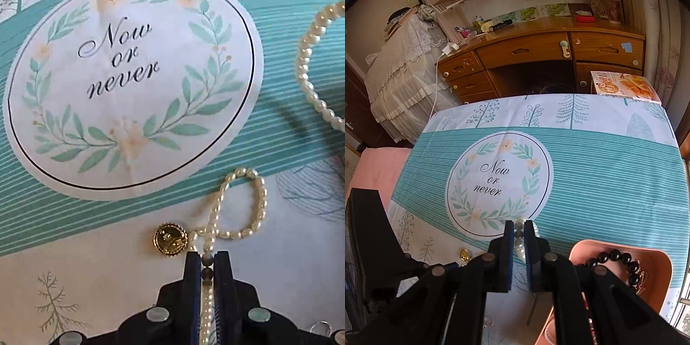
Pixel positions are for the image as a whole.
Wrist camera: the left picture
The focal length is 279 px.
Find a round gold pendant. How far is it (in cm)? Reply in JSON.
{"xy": [170, 240], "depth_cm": 15.8}
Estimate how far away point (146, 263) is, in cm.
16.0
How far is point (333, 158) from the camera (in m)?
0.165
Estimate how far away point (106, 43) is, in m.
0.181
